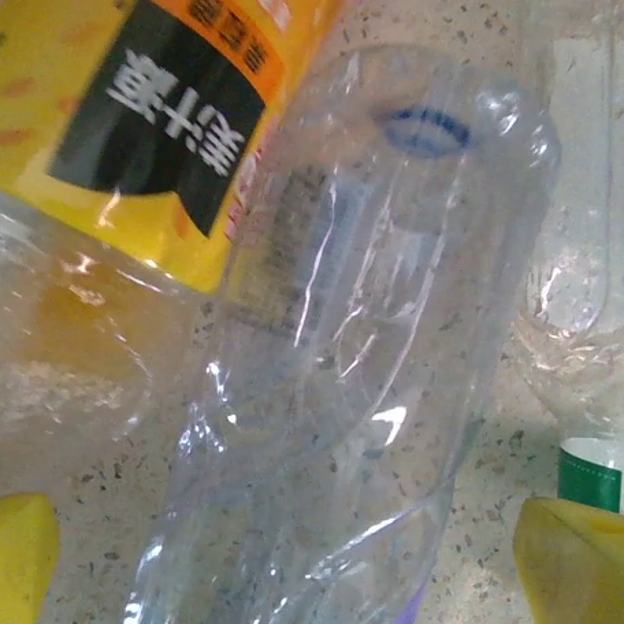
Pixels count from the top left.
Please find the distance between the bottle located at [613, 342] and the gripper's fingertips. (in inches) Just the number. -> 4.1
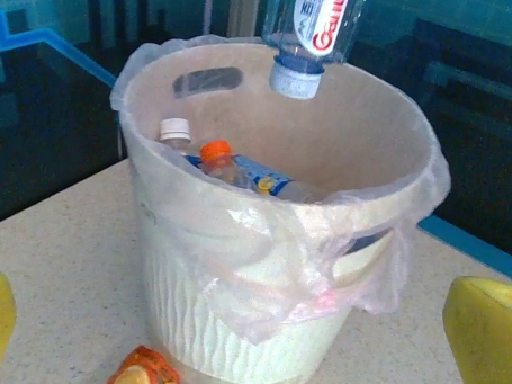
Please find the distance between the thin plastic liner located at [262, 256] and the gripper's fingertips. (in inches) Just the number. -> 7.6
